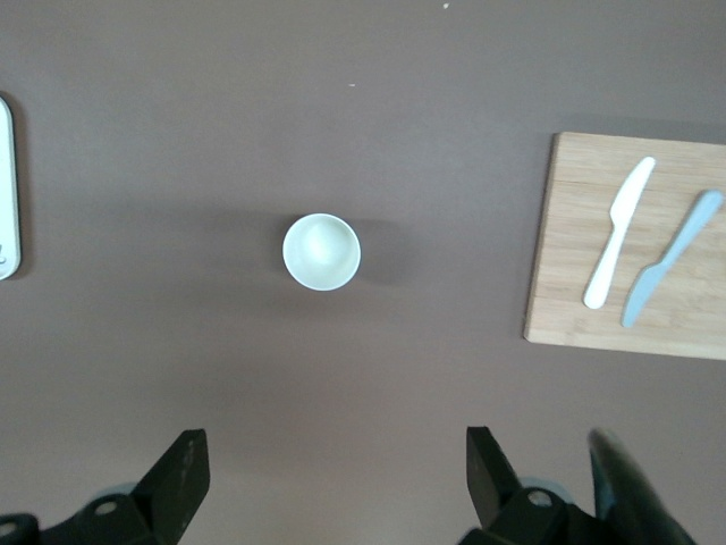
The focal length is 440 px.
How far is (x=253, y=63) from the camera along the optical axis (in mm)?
475

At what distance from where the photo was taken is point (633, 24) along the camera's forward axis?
0.46 m

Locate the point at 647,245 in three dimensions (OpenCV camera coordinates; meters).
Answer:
(0.310, -0.031, 0.479)

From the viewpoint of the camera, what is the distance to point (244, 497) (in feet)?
1.88

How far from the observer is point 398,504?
566 millimetres

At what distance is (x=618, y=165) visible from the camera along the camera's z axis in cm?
46.5

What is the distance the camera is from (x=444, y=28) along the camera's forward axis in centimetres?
46.2

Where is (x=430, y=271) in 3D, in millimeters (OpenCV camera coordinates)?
(75, -3, 511)

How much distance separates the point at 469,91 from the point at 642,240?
25.0cm

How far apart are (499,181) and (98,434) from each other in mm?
590

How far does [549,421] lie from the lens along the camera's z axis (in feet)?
1.77

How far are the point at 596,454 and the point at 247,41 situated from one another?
0.50m

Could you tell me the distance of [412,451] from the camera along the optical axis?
55.2cm

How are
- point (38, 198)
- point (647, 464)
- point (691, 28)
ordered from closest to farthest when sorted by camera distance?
point (691, 28), point (38, 198), point (647, 464)

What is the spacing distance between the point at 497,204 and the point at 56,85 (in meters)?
0.51

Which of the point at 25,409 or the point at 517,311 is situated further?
the point at 25,409

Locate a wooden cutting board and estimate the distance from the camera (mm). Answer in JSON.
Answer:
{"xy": [566, 284], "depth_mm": 492}
